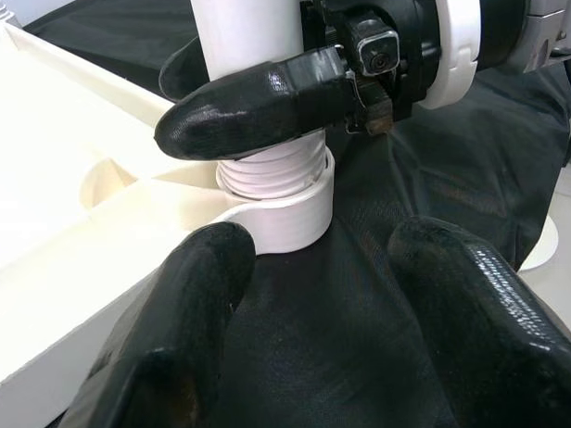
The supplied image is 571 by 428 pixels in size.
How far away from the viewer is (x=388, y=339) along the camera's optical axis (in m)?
0.13

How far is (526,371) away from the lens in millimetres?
55

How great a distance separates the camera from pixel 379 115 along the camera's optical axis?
0.12 metres

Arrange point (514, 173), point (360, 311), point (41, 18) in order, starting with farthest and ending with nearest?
1. point (41, 18)
2. point (514, 173)
3. point (360, 311)

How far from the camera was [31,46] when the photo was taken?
290 millimetres

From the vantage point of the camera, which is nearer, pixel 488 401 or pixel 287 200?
pixel 488 401

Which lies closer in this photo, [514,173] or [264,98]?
[264,98]

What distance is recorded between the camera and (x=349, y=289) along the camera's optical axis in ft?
0.48

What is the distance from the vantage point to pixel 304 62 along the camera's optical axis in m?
0.11

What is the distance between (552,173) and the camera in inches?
7.27

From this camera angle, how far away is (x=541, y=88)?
22.8 centimetres

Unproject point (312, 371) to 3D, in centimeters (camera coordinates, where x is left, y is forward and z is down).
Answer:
(-0.9, 12.8, 5.3)

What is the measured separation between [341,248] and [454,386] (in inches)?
3.76

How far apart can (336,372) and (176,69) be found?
0.13 metres

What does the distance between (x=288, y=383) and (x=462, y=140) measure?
0.504ft

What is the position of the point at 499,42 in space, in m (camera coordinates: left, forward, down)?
(-0.067, 0.118, -0.054)

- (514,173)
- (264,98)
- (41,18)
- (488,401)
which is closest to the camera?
(488,401)

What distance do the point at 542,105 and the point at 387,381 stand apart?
196 millimetres

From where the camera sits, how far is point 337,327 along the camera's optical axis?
0.14m

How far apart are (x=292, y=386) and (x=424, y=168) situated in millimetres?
123

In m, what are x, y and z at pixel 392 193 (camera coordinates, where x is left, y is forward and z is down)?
(-0.051, 0.180, -0.010)

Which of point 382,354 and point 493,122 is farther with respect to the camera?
point 493,122
